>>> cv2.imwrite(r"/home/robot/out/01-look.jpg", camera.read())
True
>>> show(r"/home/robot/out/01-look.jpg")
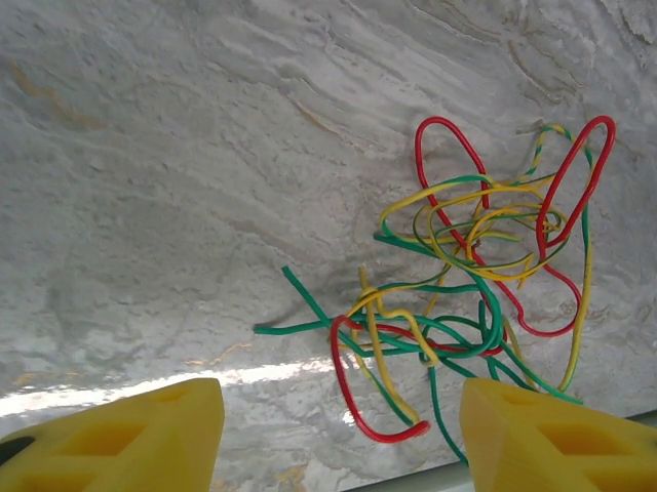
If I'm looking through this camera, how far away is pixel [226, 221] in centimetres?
16.8 cm.
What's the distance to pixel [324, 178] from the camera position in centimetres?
18.4 cm.
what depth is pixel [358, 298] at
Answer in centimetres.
19.2 cm.
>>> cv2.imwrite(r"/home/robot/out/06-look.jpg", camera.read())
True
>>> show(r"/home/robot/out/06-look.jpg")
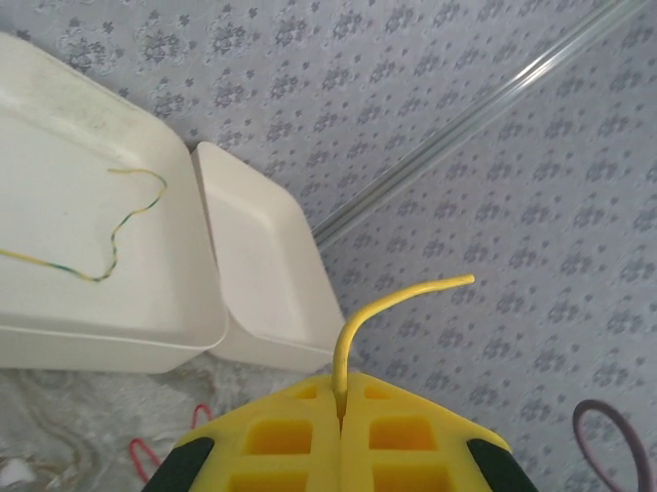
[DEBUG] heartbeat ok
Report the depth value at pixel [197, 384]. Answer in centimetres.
45.0 cm.
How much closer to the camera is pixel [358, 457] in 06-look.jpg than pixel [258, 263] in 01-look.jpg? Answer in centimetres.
11.5 cm.
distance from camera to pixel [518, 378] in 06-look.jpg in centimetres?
70.0 cm.
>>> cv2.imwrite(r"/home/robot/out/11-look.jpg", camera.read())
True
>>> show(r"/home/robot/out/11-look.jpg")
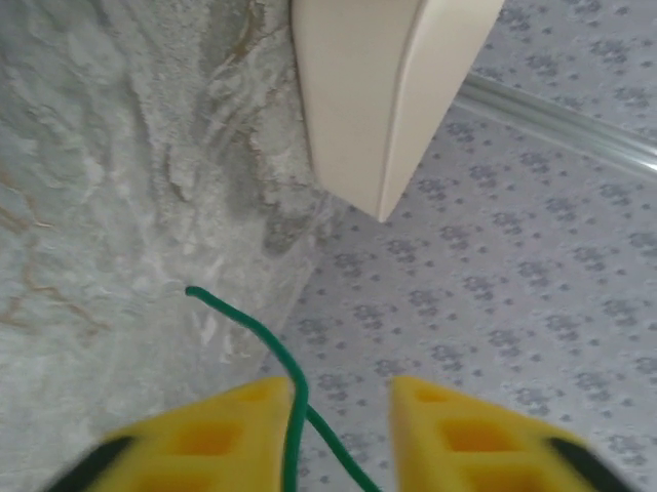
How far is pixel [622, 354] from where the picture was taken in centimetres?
57.0 cm.
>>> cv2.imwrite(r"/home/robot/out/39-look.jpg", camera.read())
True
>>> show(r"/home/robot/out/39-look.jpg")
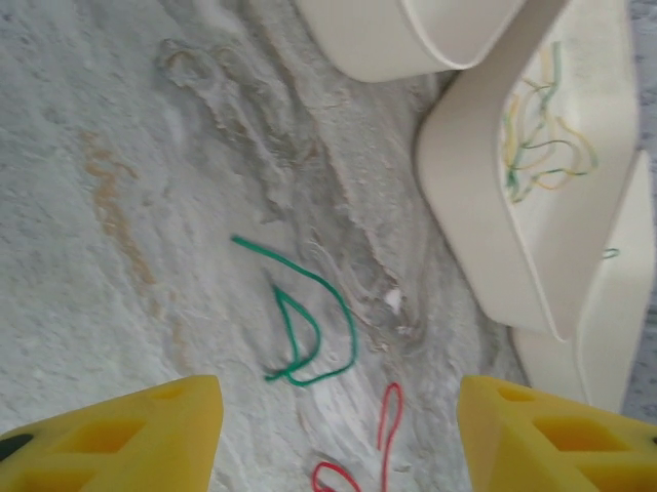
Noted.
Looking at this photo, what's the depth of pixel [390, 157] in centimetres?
30.1 cm.
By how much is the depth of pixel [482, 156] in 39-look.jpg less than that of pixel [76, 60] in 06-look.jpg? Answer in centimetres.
22.2 cm.
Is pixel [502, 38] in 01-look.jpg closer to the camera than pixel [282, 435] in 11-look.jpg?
No.
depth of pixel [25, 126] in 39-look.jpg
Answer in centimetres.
15.2 cm.
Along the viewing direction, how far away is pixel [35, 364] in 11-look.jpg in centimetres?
17.1 cm.
